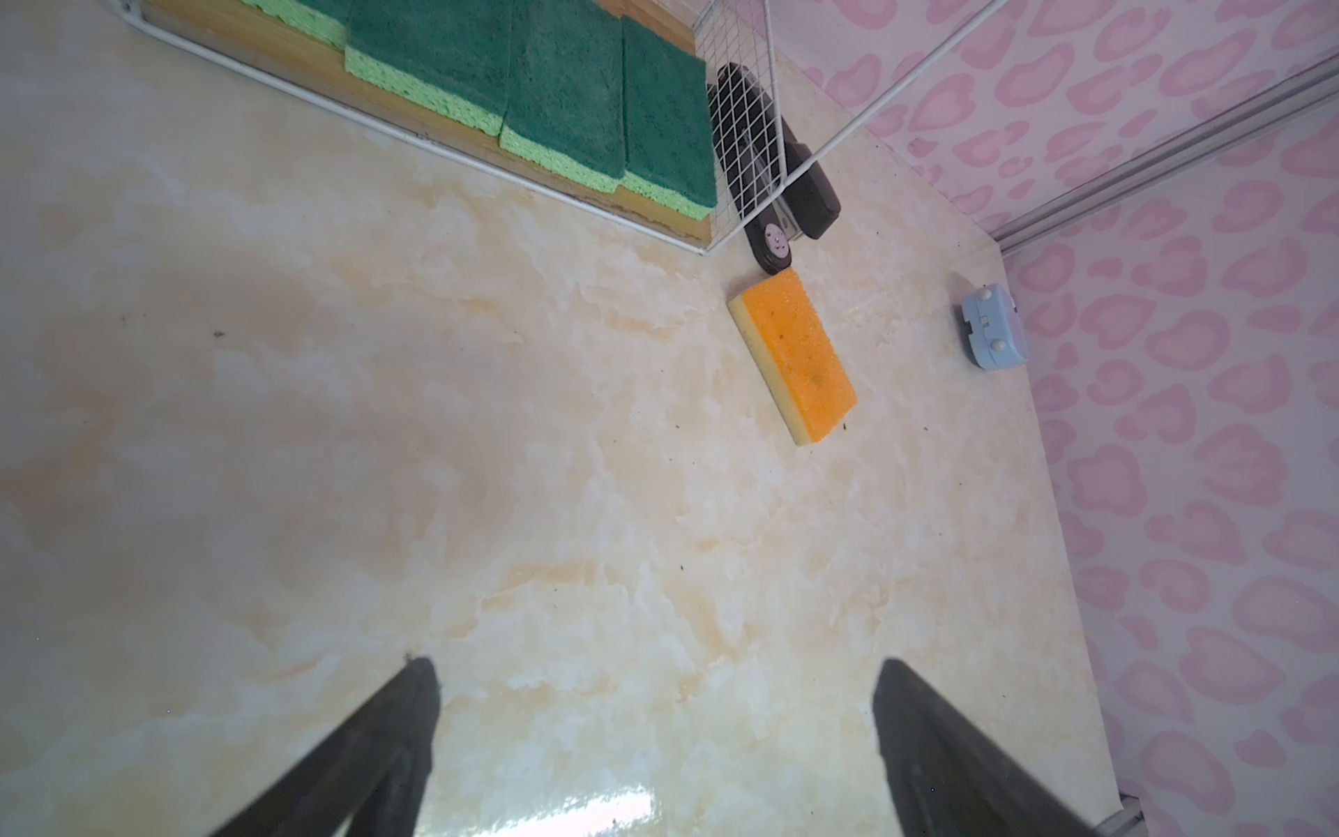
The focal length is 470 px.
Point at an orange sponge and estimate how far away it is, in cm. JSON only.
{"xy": [774, 312], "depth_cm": 34.6}
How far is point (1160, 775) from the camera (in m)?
0.55
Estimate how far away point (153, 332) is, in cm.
17.0
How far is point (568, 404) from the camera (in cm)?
25.7
